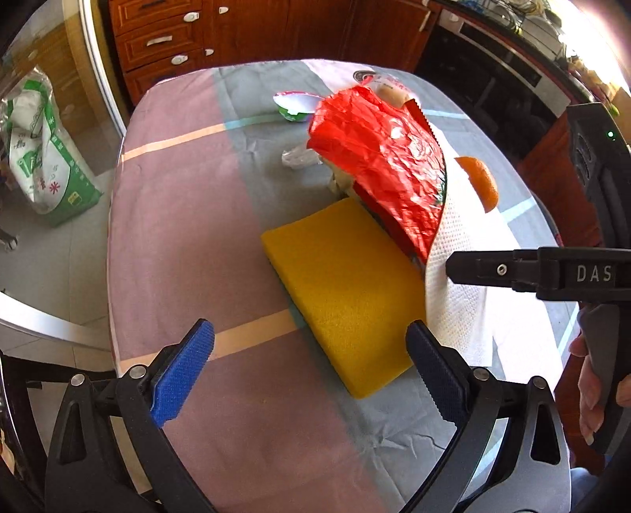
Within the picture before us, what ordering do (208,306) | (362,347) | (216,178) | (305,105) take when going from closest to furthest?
(362,347), (208,306), (216,178), (305,105)

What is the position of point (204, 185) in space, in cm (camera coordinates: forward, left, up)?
(18.3, 8.7, 5.9)

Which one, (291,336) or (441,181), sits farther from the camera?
(291,336)

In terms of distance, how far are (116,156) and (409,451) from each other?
4.090ft

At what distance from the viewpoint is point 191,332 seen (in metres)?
0.091

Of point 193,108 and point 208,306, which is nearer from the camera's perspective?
point 208,306

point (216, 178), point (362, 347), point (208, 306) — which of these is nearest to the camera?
point (362, 347)

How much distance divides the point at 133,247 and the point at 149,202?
0.042 meters

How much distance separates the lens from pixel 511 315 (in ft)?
0.584

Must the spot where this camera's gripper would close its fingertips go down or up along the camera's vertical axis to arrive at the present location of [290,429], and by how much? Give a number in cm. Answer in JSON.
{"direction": "down", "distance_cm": 7.1}

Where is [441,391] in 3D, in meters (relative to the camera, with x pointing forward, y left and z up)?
(0.068, -0.048, -0.049)

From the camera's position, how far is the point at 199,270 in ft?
0.504

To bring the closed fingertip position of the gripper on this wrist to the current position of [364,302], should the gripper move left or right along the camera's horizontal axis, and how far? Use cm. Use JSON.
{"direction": "right", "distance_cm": 3.1}

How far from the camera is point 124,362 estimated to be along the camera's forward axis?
0.117 metres

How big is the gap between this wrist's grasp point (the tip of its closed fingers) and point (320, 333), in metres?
0.012

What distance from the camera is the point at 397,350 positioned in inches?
4.84

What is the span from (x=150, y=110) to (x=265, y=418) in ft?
1.161

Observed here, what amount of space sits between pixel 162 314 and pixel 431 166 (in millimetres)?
193

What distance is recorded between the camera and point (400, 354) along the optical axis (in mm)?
123

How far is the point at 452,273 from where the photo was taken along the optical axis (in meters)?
0.117

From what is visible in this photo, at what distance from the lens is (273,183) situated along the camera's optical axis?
0.635 ft

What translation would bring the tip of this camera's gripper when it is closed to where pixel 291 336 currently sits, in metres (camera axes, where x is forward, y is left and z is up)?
(0.015, 0.011, -0.015)

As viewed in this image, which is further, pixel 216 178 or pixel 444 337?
pixel 216 178

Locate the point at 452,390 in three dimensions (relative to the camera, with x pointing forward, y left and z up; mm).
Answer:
(61, -48, -44)

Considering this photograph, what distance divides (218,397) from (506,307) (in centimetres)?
26.3

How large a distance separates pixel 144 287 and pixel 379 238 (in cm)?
16.3

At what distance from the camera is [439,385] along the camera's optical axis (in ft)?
0.231
